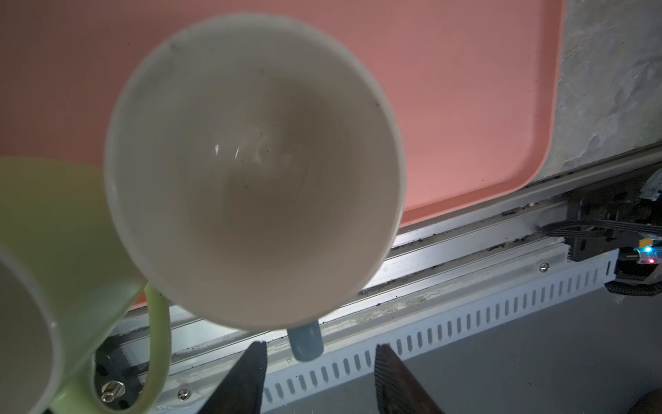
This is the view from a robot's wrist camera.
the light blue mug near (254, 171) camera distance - 144 mm
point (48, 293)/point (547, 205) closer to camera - point (48, 293)
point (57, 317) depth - 67 mm
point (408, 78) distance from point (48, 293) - 207 mm
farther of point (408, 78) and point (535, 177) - point (535, 177)
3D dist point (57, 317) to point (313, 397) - 225 mm
